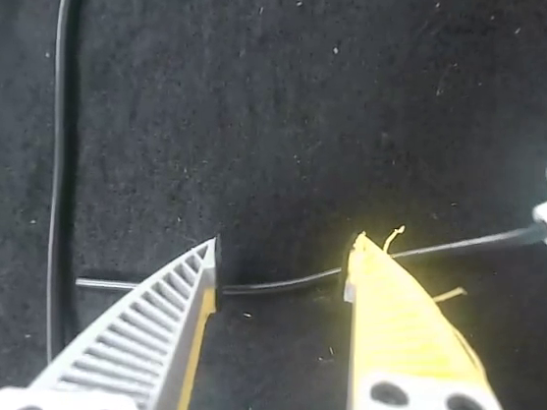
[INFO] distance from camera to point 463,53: 137mm
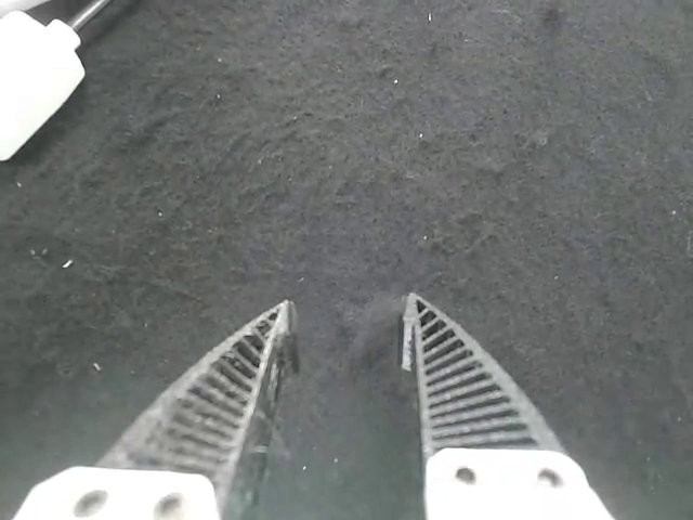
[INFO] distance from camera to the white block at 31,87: 181mm
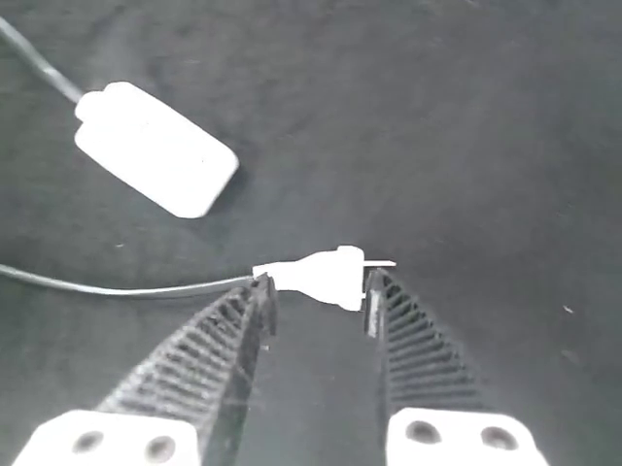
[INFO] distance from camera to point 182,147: 158mm
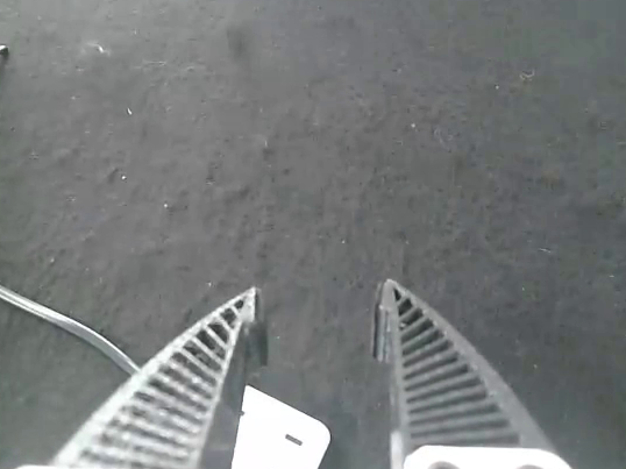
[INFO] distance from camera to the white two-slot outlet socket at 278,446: 178mm
